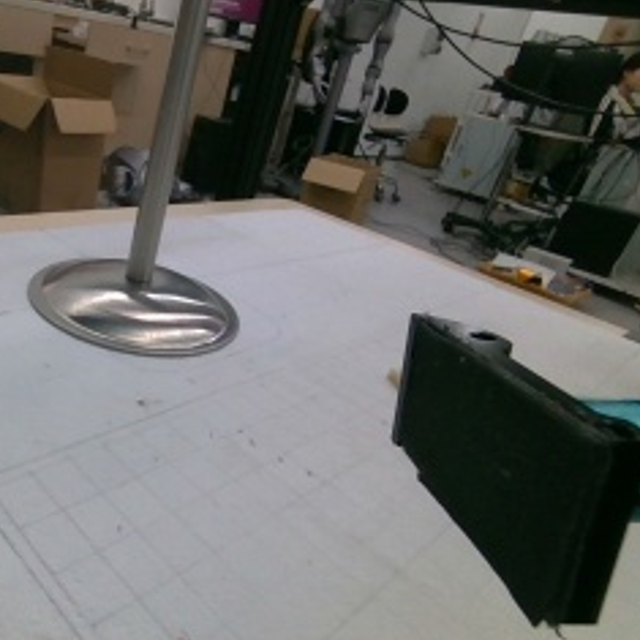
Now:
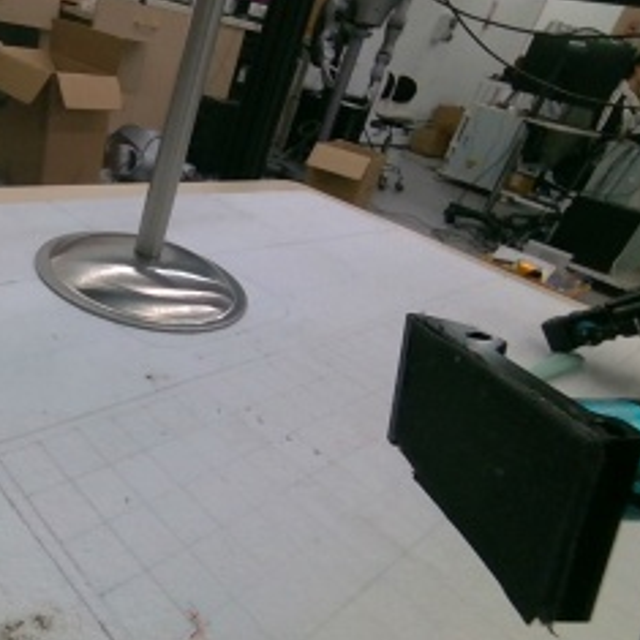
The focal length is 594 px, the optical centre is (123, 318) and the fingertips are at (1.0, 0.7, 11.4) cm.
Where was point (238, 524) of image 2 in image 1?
[230, 548]
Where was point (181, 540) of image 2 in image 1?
[173, 567]
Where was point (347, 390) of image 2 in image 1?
[339, 409]
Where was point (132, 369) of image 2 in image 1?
[124, 395]
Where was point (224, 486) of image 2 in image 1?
[216, 510]
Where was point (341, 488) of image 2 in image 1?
[334, 509]
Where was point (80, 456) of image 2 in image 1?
[72, 485]
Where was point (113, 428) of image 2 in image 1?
[105, 456]
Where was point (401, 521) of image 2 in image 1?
[394, 540]
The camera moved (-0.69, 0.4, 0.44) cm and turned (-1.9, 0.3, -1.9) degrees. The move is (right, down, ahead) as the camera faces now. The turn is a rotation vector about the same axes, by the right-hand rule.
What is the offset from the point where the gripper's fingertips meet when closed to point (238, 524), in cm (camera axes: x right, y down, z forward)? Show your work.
In image 1: (230, 548)
Lens distortion: small
Corrected for the turn = (230, 548) rotated by (1.9, -0.3, 1.9) degrees = (218, 529)
Shift in x = 218 - 238 = -20 px
Pixels from centre = 218 - 123 = 95 px
Depth = (focal length × move right - pixels from centre × move ahead) / shift = (594 × (-0.69) - 95 × 0.44) / (-20) = (-409.86 - 41.8) / (-20) = -451.66 / (-20) = 22.6 cm
Right of the camera = (x - centre x) × depth / focal length = (238 - 123) × 22.6 / 594 = 4.4 cm
Down from the camera = (y - centre y) × depth / focal length = (524 - 318) × 22.6 / 594 = 7.8 cm
Offset = (right, down, depth) - fingertips = (4.4, 7.8, 22.6) - (1.0, 0.7, 11.4) = (3.4, 7.1, 11.2) cm
Between the fingers? no
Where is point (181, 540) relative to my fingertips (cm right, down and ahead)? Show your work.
In image 1: (173, 567)
Lens distortion: small
Corrected for the turn = (173, 567) rotated by (1.9, -0.3, 1.9) degrees = (161, 546)
Shift in x = 161 - 181 = -20 px
Pixels from centre = 161 - 123 = 38 px
Depth = (focal length × move right - pixels from centre × move ahead) / shift = (594 × (-0.69) - 38 × 0.44) / (-20) = (-409.86 - 16.72) / (-20) = -426.58 / (-20) = 21.3 cm
Right of the camera = (x - centre x) × depth / focal length = (181 - 123) × 21.3 / 594 = 2.1 cm
Down from the camera = (y - centre y) × depth / focal length = (540 - 318) × 21.3 / 594 = 8.0 cm
Offset = (right, down, depth) - fingertips = (2.1, 8.0, 21.3) - (1.0, 0.7, 11.4) = (1.1, 7.3, 9.9) cm
Between the fingers? no
